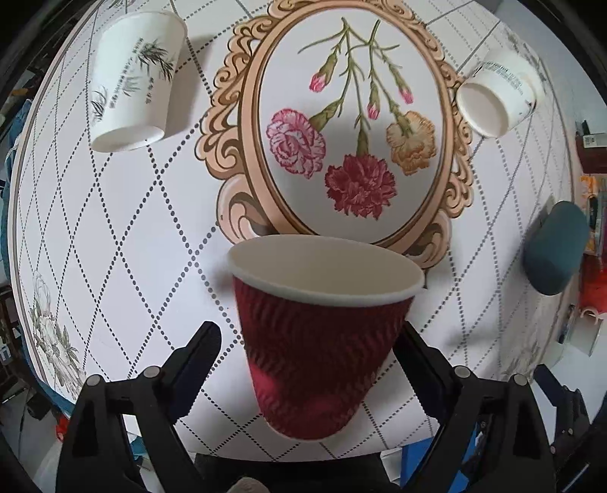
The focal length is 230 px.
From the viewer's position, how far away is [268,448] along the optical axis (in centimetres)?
17.7

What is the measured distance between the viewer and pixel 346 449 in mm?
186

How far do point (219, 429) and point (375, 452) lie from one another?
7.02 inches

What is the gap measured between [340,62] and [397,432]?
35.4cm

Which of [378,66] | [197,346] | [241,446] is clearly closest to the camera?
[197,346]

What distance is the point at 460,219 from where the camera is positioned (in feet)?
0.511

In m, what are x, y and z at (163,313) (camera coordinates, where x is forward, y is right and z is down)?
(0.146, -0.105, 0.041)

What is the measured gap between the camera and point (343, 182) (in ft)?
0.472

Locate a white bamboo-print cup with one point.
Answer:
(132, 79)

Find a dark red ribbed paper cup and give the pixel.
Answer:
(318, 341)

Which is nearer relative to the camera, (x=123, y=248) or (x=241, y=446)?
(x=123, y=248)

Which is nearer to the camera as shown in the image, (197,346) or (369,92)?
(197,346)

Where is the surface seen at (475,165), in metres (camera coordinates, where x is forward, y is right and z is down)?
(0.149, 0.147, -0.080)

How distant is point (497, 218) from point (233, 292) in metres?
0.234

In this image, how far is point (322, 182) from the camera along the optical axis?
0.142 m

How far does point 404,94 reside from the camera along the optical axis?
13.5 cm

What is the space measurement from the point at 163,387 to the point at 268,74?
187 millimetres

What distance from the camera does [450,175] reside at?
0.149 metres

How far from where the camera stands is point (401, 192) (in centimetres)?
14.8
